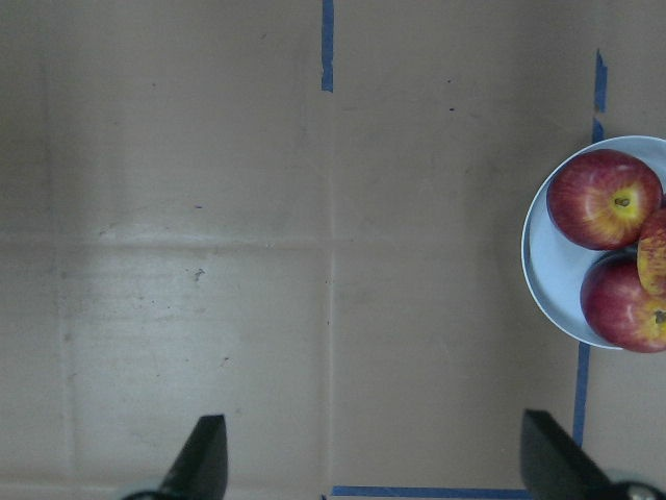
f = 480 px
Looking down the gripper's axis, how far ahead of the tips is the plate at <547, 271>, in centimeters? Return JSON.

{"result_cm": 26.7}

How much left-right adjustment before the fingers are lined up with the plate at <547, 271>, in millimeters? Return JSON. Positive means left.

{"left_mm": -175}

